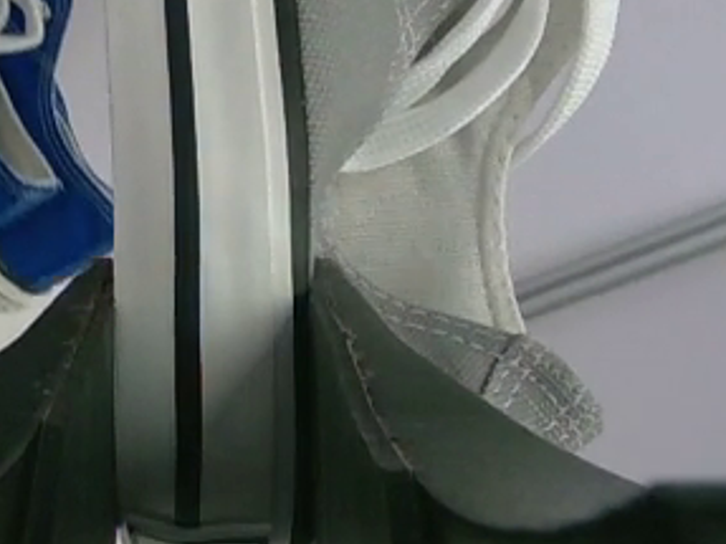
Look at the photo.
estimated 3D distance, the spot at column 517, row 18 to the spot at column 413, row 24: 24 millimetres
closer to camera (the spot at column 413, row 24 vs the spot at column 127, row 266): the spot at column 127, row 266
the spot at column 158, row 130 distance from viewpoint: 124 millimetres
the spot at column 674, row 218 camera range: 976 millimetres
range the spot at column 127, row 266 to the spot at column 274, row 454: 30 millimetres
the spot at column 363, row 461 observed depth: 78 millimetres
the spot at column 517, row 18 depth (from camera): 175 millimetres
